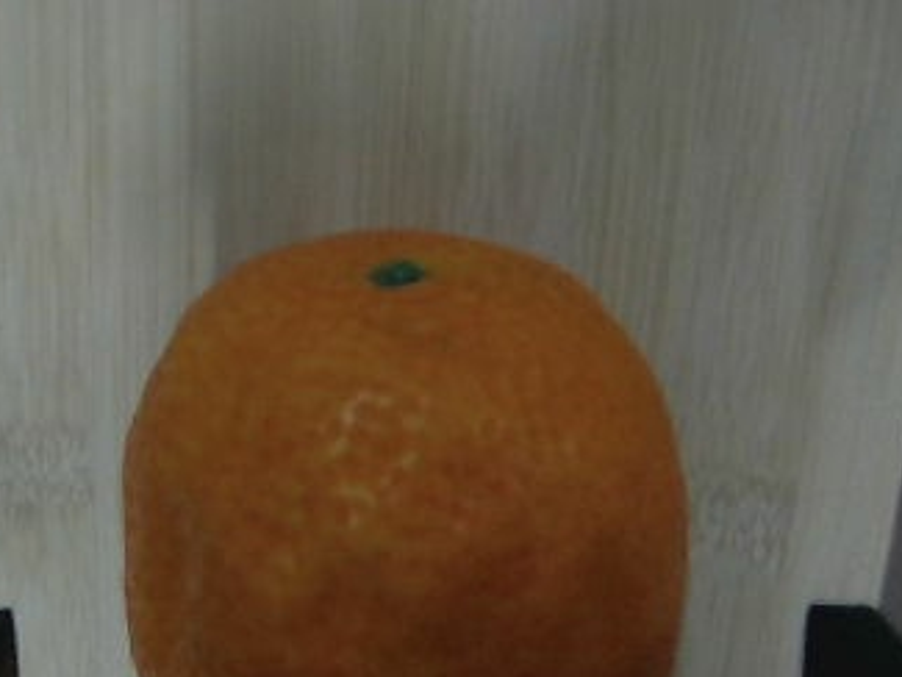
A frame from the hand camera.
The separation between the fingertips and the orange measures 41 millimetres.
